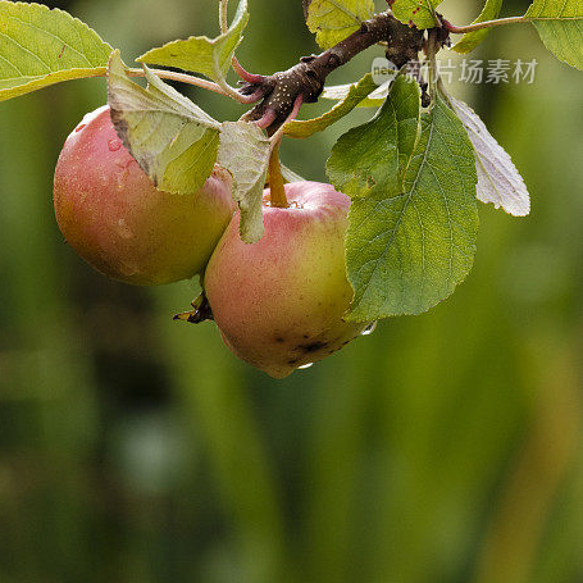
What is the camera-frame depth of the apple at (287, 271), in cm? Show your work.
Edge pixels: (287, 182), (286, 375)
Real span across the line of sight: about 6.1 cm
Span in pixels = sqrt((287 - 286)^2 + (375 - 182)^2) = 193 px
Focal length: about 5080 px
Distance from the camera = focal length * real span / span in pixels = 5080 * 6.1 / 193 = 160.6 cm
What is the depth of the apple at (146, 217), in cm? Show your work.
Edge pixels: (58, 157), (215, 249)
Real span across the line of sight: about 5.7 cm
Span in pixels = sqrt((215 - 58)^2 + (249 - 157)^2) = 182 px
Distance from the camera = focal length * real span / span in pixels = 5080 * 5.7 / 182 = 159.1 cm
